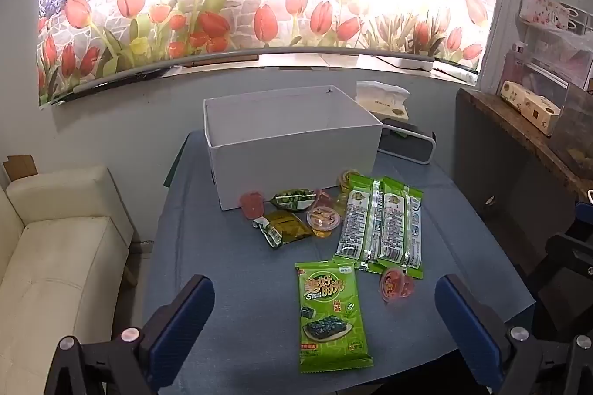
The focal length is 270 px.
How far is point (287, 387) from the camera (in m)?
0.234
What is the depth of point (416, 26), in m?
0.656
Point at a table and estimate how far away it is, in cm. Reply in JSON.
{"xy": [441, 246], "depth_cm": 40.2}
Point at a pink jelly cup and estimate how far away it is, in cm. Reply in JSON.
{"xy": [395, 285], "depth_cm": 31.8}
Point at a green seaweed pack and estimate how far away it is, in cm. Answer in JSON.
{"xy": [332, 315], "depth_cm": 28.9}
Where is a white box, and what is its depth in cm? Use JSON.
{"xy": [292, 146], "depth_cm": 39.5}
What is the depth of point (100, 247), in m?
0.612
